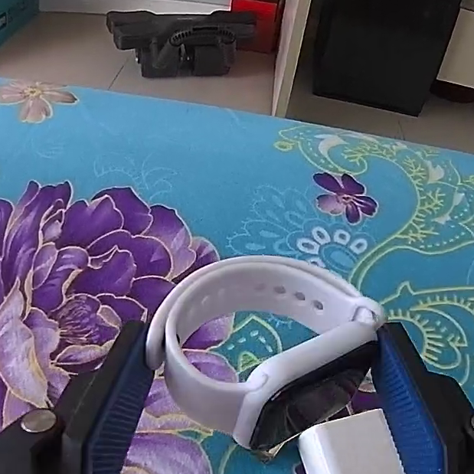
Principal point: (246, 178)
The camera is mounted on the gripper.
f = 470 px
Identify the white smartwatch and give its position relative to the camera as x, y, z in centimeters, using the axes x right, y down, z forward. Answer: (1.1, 4.0, 10.2)
